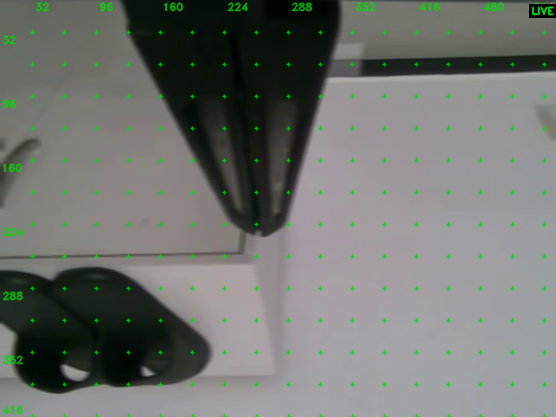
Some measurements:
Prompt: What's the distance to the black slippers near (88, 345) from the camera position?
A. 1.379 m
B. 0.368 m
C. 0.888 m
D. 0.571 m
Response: B

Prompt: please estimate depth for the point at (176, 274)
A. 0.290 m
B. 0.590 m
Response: A

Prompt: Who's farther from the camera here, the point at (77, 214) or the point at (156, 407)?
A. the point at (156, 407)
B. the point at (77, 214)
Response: A

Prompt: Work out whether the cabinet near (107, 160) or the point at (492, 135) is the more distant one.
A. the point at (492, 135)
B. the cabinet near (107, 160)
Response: A

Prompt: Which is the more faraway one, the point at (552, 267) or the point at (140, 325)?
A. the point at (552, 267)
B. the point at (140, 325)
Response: A

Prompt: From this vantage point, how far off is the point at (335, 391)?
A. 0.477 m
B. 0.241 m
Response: A

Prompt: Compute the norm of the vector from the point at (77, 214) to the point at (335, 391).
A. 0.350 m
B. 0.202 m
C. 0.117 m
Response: A

